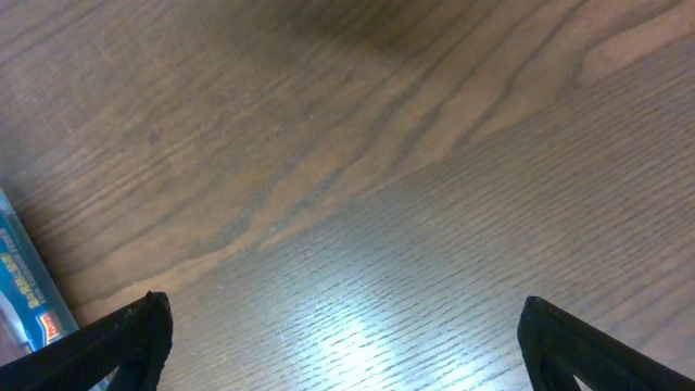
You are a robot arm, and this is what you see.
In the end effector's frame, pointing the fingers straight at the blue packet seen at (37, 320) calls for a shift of 21 cm left and 11 cm down.
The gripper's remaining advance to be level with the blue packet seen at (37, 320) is 11 cm.
